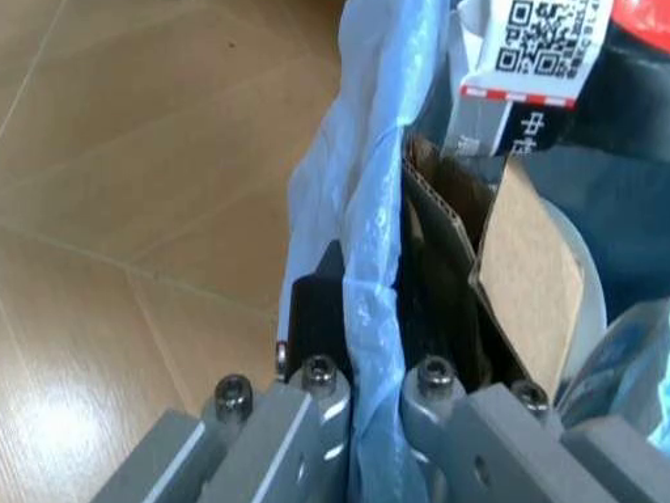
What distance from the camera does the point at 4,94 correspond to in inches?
22.77

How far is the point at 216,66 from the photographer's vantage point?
2.341 feet

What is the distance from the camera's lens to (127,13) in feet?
2.255

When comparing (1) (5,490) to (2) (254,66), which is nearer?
(1) (5,490)

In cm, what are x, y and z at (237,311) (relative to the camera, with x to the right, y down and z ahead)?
(-13.8, 6.3, 59.3)

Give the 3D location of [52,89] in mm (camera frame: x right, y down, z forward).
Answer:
(-415, -178, 605)

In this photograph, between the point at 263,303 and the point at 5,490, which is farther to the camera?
the point at 263,303

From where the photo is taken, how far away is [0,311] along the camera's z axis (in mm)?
494

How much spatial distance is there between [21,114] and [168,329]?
1.030 feet

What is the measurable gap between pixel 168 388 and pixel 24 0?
508 mm

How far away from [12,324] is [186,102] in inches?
13.39

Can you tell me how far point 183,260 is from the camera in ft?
1.938

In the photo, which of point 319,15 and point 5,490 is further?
point 319,15

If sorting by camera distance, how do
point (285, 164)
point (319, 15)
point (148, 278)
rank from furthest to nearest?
1. point (319, 15)
2. point (285, 164)
3. point (148, 278)

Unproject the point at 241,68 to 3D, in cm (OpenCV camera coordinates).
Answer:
(-16.2, -23.6, 72.9)

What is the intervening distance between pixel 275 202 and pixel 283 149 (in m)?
0.078

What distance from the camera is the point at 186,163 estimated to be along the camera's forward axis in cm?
63.9

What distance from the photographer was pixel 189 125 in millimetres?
662

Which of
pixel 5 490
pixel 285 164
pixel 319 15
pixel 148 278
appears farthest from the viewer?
pixel 319 15

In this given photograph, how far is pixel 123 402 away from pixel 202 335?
4.47 inches

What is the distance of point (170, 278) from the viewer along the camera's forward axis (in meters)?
0.577

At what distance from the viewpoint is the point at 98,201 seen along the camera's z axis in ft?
1.893

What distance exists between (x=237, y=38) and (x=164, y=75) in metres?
0.144
